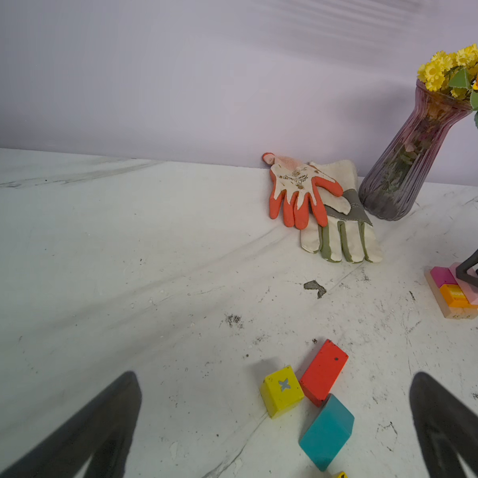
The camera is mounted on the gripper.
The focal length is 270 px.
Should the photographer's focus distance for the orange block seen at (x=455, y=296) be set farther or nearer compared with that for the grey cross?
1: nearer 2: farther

2

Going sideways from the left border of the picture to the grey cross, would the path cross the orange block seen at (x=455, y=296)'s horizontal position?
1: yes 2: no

2

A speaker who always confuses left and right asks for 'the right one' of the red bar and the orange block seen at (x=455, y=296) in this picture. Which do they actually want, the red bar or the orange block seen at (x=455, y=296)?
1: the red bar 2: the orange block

1

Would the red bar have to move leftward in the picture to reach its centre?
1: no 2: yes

2

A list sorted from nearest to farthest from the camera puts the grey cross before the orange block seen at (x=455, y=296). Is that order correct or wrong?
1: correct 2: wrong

1

